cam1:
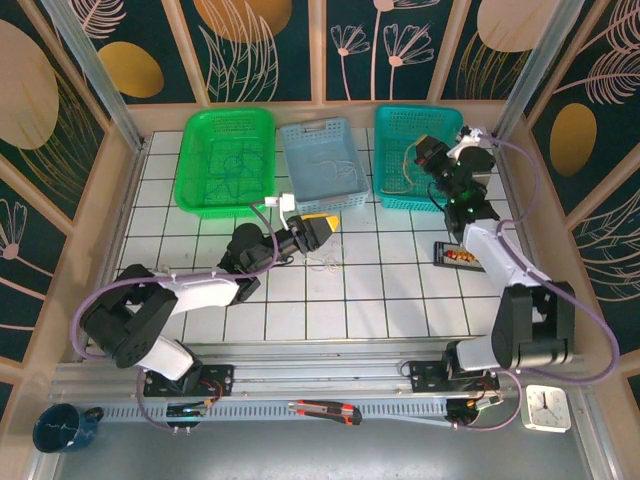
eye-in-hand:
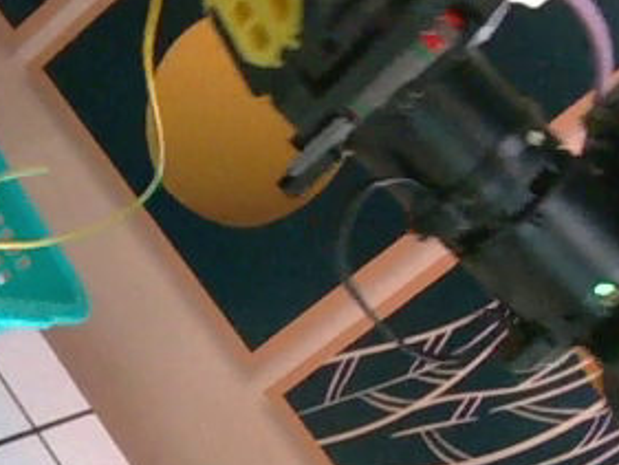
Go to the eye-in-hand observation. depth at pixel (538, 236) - 30.6 cm
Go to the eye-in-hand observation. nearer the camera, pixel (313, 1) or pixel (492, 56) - pixel (313, 1)
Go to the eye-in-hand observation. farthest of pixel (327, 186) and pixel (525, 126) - pixel (327, 186)
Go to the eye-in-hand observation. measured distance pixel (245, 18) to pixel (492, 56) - 40.6 cm
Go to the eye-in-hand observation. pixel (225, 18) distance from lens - 31.8 cm
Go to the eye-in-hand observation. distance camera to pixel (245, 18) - 31.6 cm
